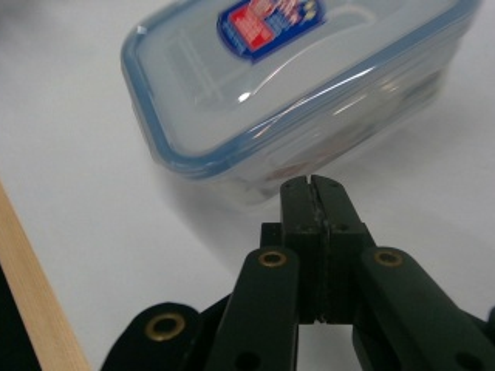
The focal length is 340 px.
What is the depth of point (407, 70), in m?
0.112
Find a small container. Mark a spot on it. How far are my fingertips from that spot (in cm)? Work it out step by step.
Where the fingertips would meet: at (307, 204), depth: about 11.2 cm
Small container: at (294, 85), depth: about 11.0 cm
Forward = object depth - fingertip depth = 11.0 - 11.2 = -0.2 cm
Right of the fingertips: about -0.4 cm
Down from the fingertips: about -3.9 cm
Straight-line distance = sqrt(forward^2 + right^2 + down^2) = sqrt((-0.2)^2 + (-0.4)^2 + (-3.9)^2) = 3.9 cm
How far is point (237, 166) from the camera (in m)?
0.109
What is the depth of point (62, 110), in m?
0.221
